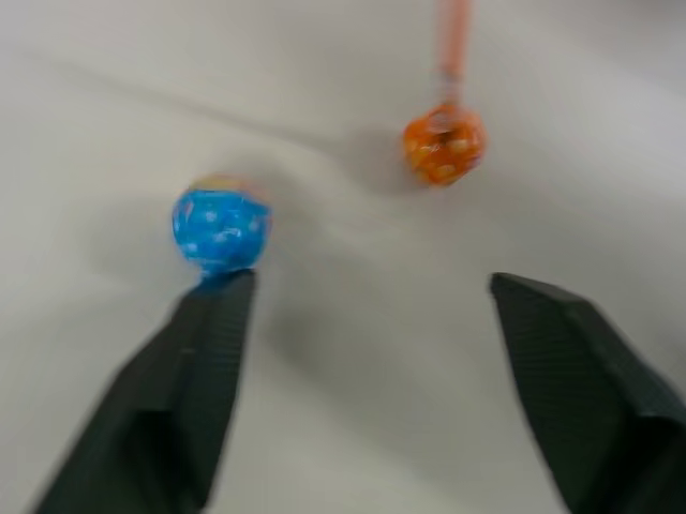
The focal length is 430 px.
- What's the depth to pixel (240, 196)? [m]
= 0.109
- What's the distance from my viewpoint to pixel (556, 487)? [m]
= 0.075
- Where along the depth axis is pixel (590, 363), counting from the camera? [m]
= 0.066
